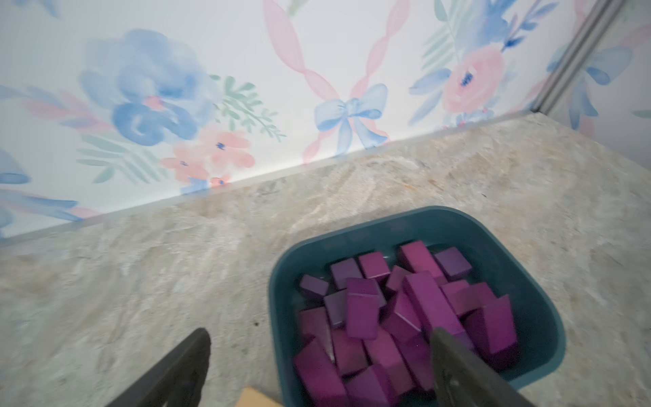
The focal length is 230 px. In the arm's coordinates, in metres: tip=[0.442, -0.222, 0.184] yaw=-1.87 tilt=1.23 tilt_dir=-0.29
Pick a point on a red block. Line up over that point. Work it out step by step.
Red block: pixel (383, 352)
Going straight down, the gripper lands at: (327, 389)
Gap right in the image ≈ 0.055 m
Gap up in the image ≈ 0.028 m
Image right, in the arm's axes = (cos(yaw), sin(yaw)) = (cos(-1.87), sin(-1.87)) = (-0.295, -0.956)
Image up, in the arm's axes = (-sin(yaw), cos(yaw)) = (0.956, -0.295)
Move = gap right × image right + gap up × image up = 0.055 × (-0.295, -0.956) + 0.028 × (0.956, -0.295) = (0.011, -0.061) m
Target = tip + move = (0.442, -0.222) + (0.011, -0.061) = (0.453, -0.283) m
Distance to move = √(0.011² + (-0.061)²) = 0.062 m
Lined up before the move (within 0.02 m)? 0.062 ≥ 0.02, so no
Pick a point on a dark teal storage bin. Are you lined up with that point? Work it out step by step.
Dark teal storage bin: pixel (437, 225)
Going straight down, the gripper lands at: (327, 389)
Gap right in the image ≈ 0.142 m
Gap up in the image ≈ 0.151 m
Image right, in the arm's axes = (cos(yaw), sin(yaw)) = (cos(-1.87), sin(-1.87)) = (-0.295, -0.956)
Image up, in the arm's axes = (-sin(yaw), cos(yaw)) = (0.956, -0.295)
Move = gap right × image right + gap up × image up = 0.142 × (-0.295, -0.956) + 0.151 × (0.956, -0.295) = (0.102, -0.180) m
Target = tip + move = (0.442, -0.222) + (0.102, -0.180) = (0.544, -0.402) m
Distance to move = √(0.102² + (-0.180)²) = 0.207 m
Lined up (within 0.02 m)? 0.207 ≥ 0.02, so no
